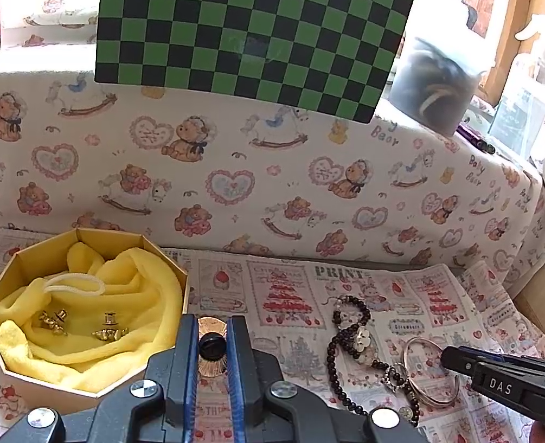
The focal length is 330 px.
Question: Locate the green checkered board with one point.
Answer: (x=254, y=12)

Question: Estimate the camera's range to the plastic tub located at (x=438, y=85). Reply in plain English.
Answer: The picture puts the plastic tub located at (x=438, y=85) at a depth of 10.3 in.

Question: Locate a yellow cloth with one point.
Answer: (x=134, y=300)

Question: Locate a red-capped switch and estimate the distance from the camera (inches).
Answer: I can't answer that: there isn't a red-capped switch in the photo.

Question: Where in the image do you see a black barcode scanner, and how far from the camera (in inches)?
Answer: I don't see any black barcode scanner in this image.

Question: How far is the spot at pixel (x=395, y=130) to the spot at pixel (x=213, y=72)? Reply in plain English.
Answer: The spot at pixel (x=395, y=130) and the spot at pixel (x=213, y=72) sit about 6.1 in from each other.

Question: Please give distance of the spot at pixel (x=8, y=193) from the spot at pixel (x=196, y=225). Reply in plain English.
Answer: As the crow flies, the spot at pixel (x=8, y=193) to the spot at pixel (x=196, y=225) is 6.3 in.

